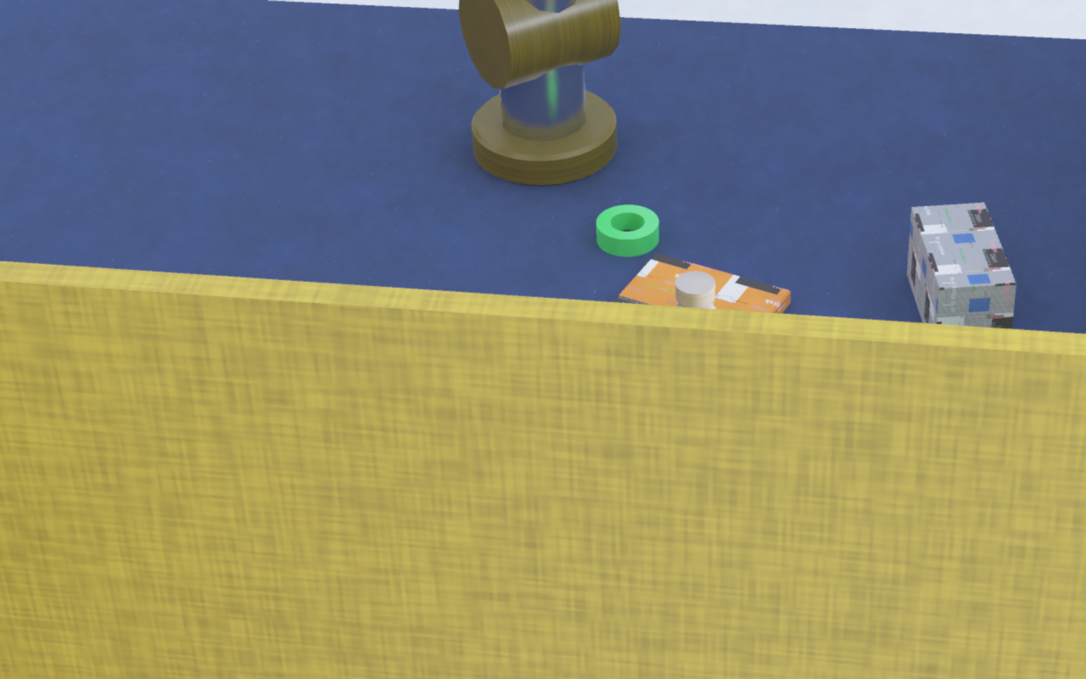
Q1. Range to the box near column 960, row 267? A rough figure will do.
A1. The box near column 960, row 267 appears at a camera distance of 2.0m.

Q2. Compare point column 624, row 13 with point column 517, row 162: which one is closer to the camera?
A2. Of point column 624, row 13 and point column 517, row 162, nearest the camera position is point column 517, row 162.

Q3. I want to know how far point column 948, row 109 is from the camera. A rough figure will do.
A3. The camera sees point column 948, row 109 at a depth of 2.3m.

